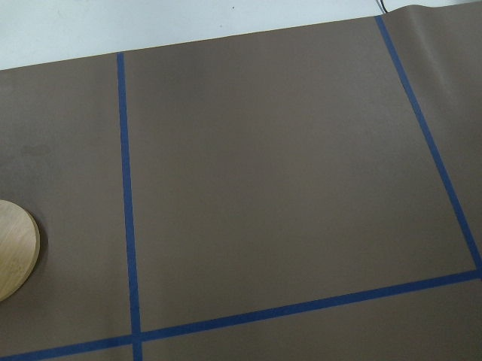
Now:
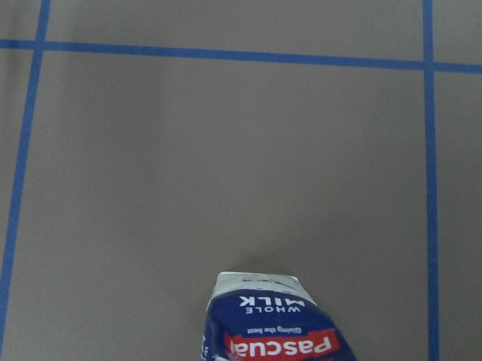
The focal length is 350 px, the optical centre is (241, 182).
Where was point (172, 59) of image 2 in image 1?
[261, 322]
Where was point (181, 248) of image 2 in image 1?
out of view
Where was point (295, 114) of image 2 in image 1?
[385, 351]
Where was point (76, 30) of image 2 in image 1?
[167, 314]
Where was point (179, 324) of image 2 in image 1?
out of view
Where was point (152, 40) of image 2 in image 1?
[238, 308]
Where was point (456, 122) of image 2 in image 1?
out of view
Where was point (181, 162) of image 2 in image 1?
out of view
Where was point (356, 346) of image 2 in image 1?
out of view
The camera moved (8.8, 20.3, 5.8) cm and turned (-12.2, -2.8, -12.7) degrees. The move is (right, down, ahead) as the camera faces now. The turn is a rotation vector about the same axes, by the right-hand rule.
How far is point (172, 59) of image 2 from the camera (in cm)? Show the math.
Same point in image 1: (261, 322)
Lens distortion: small
Corrected for the turn = (261, 322) rotated by (12.2, 2.8, 12.7) degrees = (255, 245)
Shift in y = 245 − 59 = 186 px
Pixels from centre = 245 − 182 = 63 px
Depth = (focal length × move down − pixels from centre × move ahead) / shift = (350 × 20.3 − 63 × 5.8) / 186 = (7105 − 365.4) / 186 = 6739.6 / 186 = 36.2 cm
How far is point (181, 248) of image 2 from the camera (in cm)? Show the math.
Same point in image 1: out of view, so can't triangulate
Depth ≈ 33.8 cm
